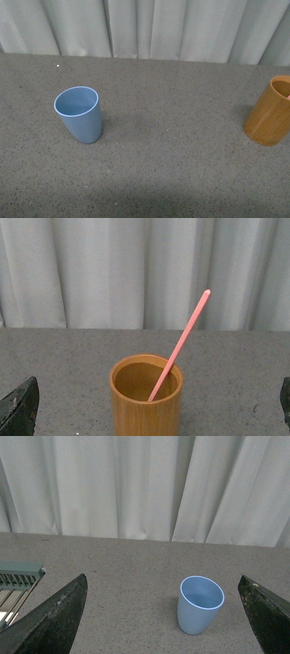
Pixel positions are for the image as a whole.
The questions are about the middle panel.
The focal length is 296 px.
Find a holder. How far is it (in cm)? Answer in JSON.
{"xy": [147, 413], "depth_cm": 30.6}
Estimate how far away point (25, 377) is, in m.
0.52
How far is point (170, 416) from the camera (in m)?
0.32
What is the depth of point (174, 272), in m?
0.61
